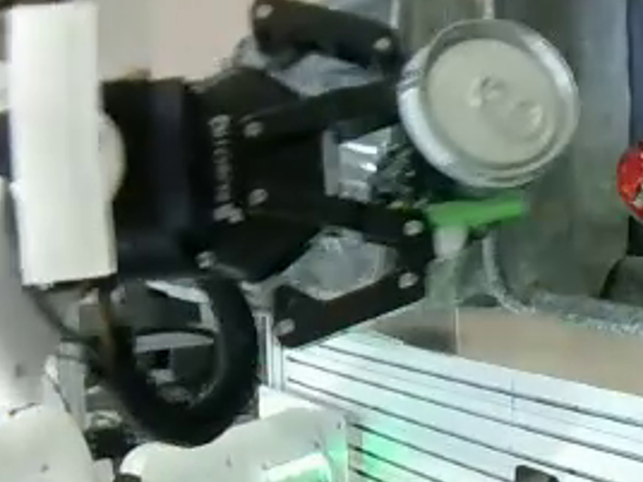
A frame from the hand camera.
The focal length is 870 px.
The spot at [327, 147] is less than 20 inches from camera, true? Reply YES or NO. YES
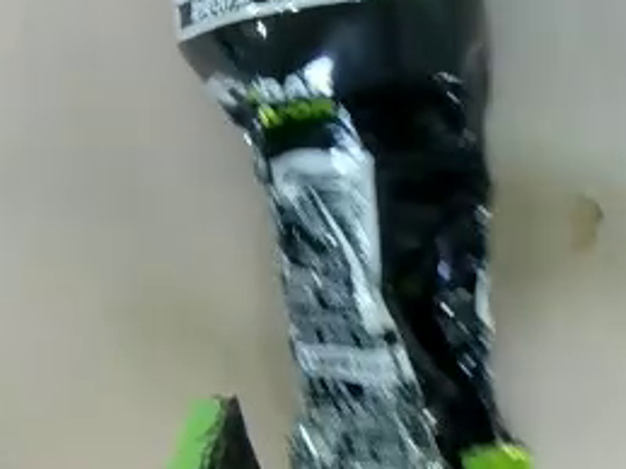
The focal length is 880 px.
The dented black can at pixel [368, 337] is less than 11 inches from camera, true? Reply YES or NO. YES
